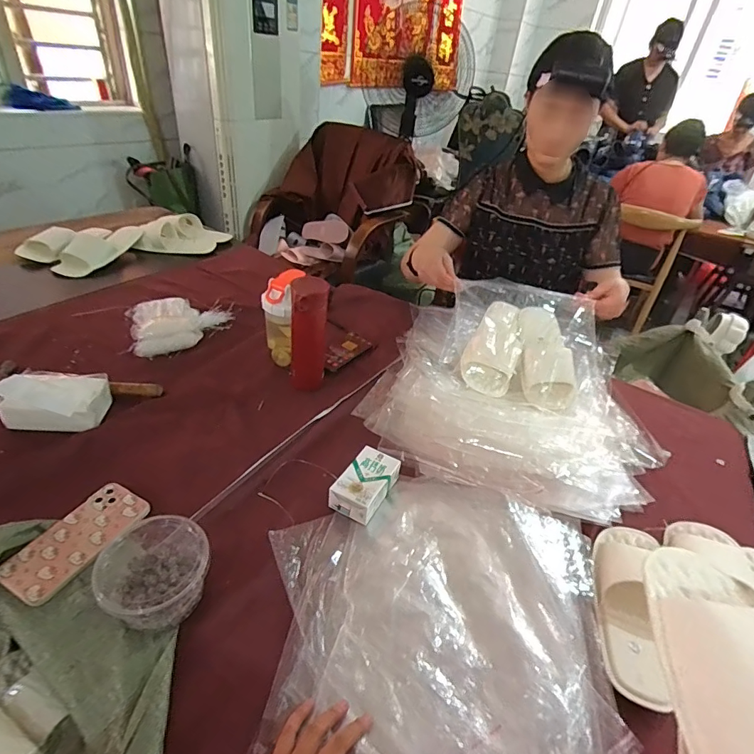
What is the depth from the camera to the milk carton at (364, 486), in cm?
67.7
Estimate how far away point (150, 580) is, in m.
0.469
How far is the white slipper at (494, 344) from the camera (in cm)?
83.6
